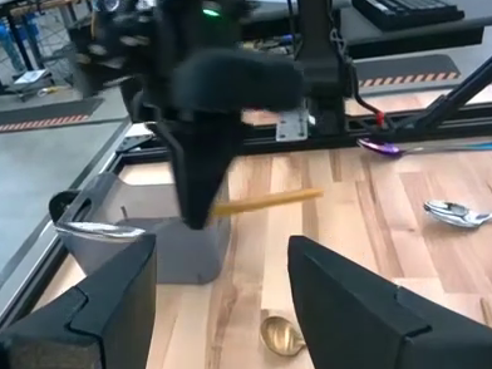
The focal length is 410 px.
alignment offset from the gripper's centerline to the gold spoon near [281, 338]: Right by 8 cm / down by 22 cm.
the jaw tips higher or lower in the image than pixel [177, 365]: Higher.
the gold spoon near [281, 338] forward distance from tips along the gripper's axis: 21 cm.
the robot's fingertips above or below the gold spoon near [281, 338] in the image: Above.
